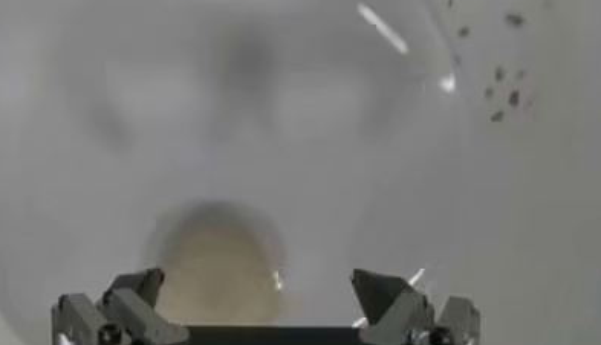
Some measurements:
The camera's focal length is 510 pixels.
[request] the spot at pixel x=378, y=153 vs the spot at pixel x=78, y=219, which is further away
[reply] The spot at pixel x=378, y=153.
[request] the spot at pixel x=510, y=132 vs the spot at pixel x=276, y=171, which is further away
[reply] The spot at pixel x=510, y=132.
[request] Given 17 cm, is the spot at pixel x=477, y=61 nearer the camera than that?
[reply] No.
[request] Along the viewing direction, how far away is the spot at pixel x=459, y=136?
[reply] 36.4 cm.
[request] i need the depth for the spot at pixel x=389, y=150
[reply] 35.1 cm.
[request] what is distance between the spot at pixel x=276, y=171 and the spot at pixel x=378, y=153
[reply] 7.1 cm.
